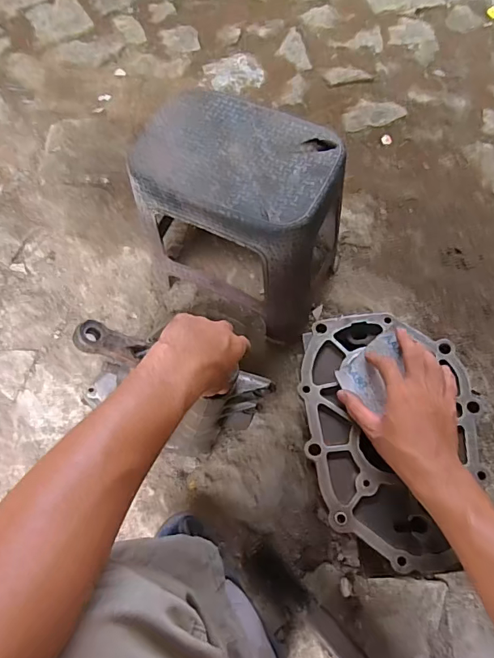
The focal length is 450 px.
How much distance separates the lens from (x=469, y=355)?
2.568 feet

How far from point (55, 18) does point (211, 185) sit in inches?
38.03

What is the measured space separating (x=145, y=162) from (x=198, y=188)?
8.3cm

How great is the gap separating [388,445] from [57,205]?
2.696 feet

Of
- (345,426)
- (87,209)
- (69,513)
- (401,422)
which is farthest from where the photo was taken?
(87,209)

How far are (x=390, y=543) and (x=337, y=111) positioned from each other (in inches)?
36.18

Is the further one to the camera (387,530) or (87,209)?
(87,209)

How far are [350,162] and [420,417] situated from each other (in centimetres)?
70.2

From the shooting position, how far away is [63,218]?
92.8cm

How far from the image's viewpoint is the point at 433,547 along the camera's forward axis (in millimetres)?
435

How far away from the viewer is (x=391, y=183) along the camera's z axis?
93.3 centimetres

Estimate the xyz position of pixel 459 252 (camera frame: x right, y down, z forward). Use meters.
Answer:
(0.404, -0.145, 0.847)

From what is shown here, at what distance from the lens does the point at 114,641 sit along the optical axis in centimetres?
24.2

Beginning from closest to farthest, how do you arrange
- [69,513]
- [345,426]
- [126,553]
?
[69,513], [126,553], [345,426]

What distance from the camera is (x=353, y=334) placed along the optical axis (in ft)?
1.81

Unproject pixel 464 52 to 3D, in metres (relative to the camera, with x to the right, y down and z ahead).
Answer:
(0.520, -0.660, 1.061)

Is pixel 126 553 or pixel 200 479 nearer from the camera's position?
pixel 126 553

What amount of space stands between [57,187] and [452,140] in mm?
857

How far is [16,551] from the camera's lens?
0.22 meters

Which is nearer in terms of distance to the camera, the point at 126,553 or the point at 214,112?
the point at 126,553

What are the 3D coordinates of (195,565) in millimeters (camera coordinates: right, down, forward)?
(-54, 250, 474)

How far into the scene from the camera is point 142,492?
0.70 meters

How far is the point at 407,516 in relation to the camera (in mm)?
451
